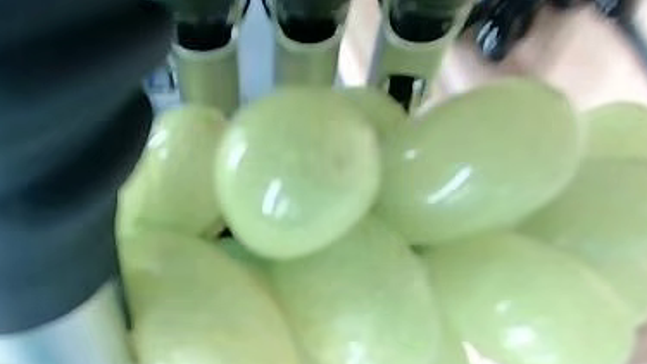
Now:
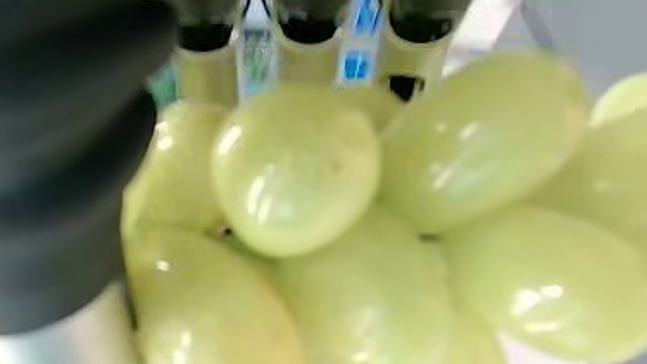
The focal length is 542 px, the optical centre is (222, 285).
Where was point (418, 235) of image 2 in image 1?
moved
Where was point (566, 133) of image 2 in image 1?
moved
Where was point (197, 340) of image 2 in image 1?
moved
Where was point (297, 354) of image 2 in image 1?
moved
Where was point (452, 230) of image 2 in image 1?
moved
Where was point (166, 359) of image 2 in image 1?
moved
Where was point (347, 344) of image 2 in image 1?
moved
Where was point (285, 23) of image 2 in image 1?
on the gripper
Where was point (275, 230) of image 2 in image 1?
moved
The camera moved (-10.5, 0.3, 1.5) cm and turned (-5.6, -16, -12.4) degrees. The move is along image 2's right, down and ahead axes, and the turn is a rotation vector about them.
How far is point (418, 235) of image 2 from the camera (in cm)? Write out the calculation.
In image 1: it moved, so can't triangulate
Depth by eye ≈ 9.3 cm
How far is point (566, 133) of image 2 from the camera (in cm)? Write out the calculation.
In image 1: it moved, so can't triangulate
Depth by eye ≈ 8.2 cm
